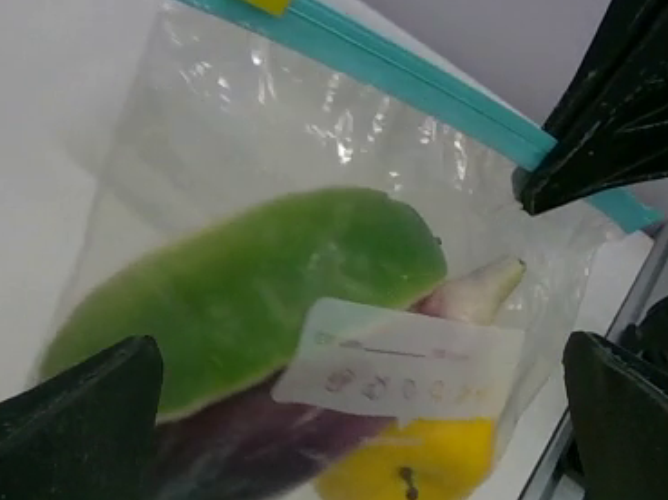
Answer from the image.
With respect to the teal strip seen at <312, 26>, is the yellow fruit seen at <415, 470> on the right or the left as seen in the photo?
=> Right.
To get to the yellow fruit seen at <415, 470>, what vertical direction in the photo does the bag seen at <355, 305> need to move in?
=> Down.
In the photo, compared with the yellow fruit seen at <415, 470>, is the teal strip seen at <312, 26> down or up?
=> Up.
